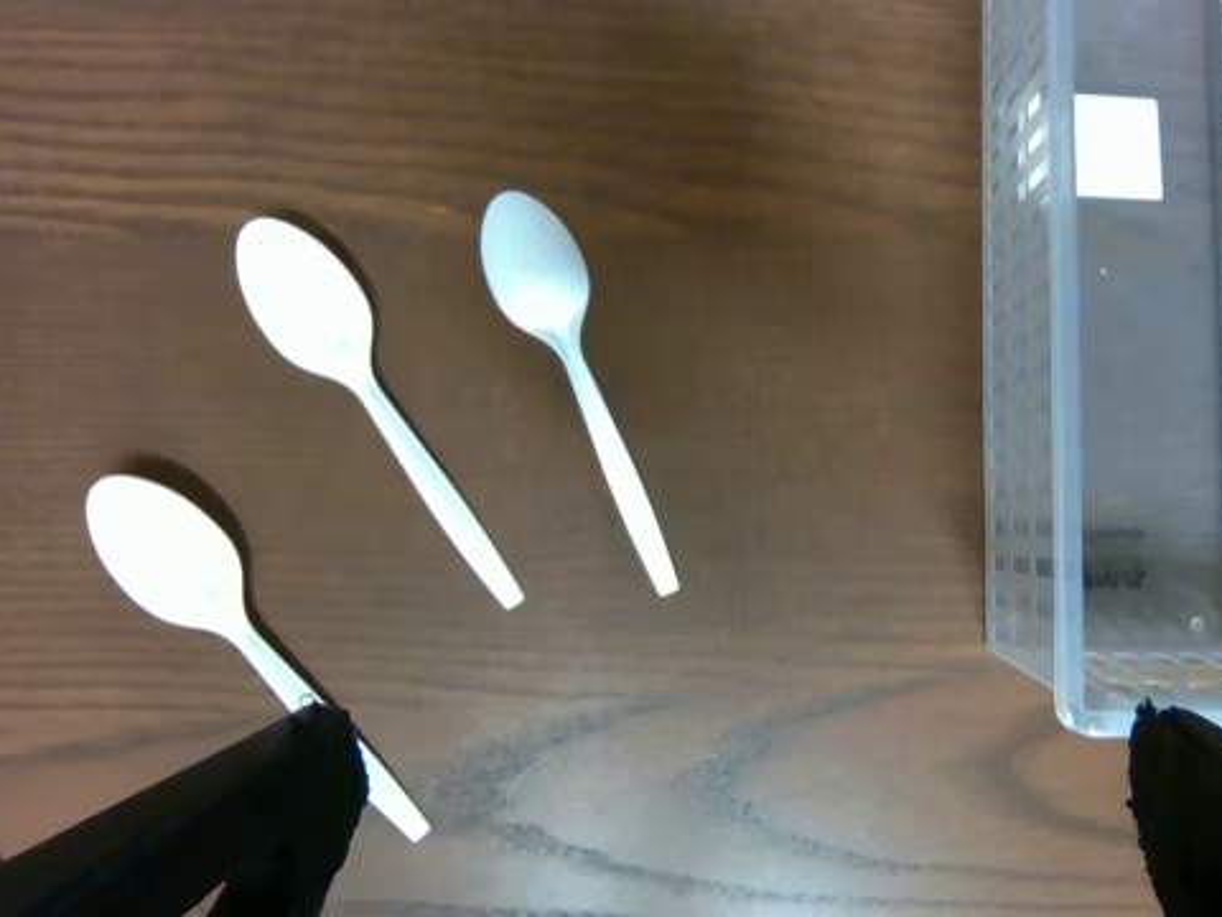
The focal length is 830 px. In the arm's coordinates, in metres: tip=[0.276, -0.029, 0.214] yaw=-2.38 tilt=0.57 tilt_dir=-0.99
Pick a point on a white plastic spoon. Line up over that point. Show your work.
White plastic spoon: at (166, 551)
Where the gripper would land: (666, 608)
Gap right in the picture ≈ -0.178 m
Gap up in the picture ≈ 0.021 m
Picture right, in the arm's axes = (cos(yaw), sin(yaw)) = (cos(-2.38), sin(-2.38)) = (-0.724, -0.690)
Picture up, in the arm's axes = (-sin(yaw), cos(yaw)) = (0.690, -0.724)
Move = gap right * picture right + gap up * picture up = -0.178 * (-0.724, -0.690) + 0.021 * (0.690, -0.724) = (0.143, 0.108) m
Target = tip + move = (0.276, -0.029) + (0.143, 0.108) = (0.419, 0.079) m
Length of the move = sqrt(0.143^2 + 0.108^2) = 0.179 m
Lined up before the move (within 0.02 m)? 0.179 >= 0.02, so no
